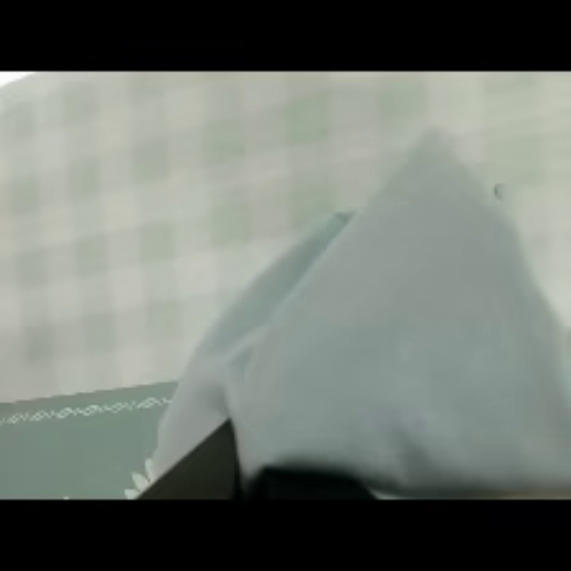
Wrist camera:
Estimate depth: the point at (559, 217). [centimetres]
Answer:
About 44.6cm
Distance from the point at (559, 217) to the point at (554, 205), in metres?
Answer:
About 0.011m
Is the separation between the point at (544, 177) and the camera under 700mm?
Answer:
Yep
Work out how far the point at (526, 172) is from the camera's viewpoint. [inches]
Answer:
About 17.9in
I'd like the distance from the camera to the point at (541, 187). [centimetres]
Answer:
About 45.1cm
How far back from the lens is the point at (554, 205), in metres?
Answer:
About 0.447m
